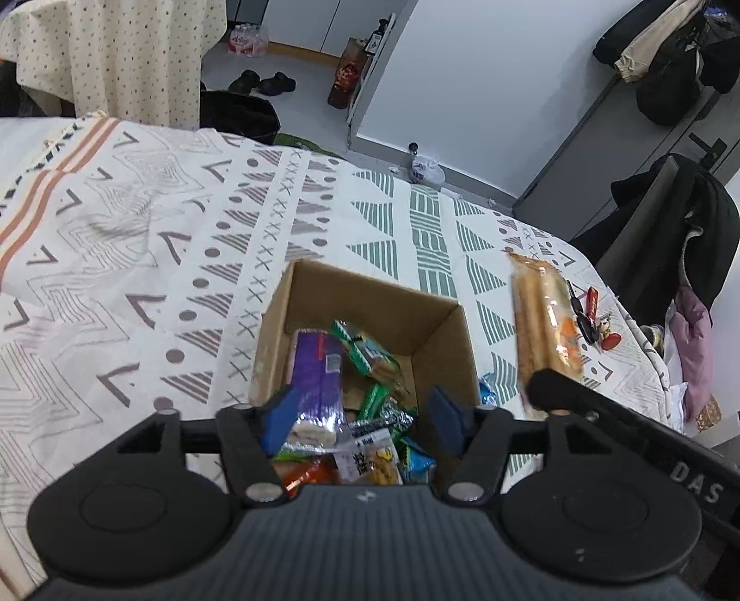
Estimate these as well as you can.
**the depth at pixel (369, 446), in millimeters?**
241 mm

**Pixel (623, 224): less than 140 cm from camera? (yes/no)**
Yes

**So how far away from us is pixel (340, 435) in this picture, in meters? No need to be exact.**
0.23 m

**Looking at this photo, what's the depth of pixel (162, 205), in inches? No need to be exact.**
15 in

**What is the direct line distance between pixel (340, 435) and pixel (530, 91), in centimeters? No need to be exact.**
160 cm

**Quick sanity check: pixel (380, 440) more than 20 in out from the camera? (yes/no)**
No

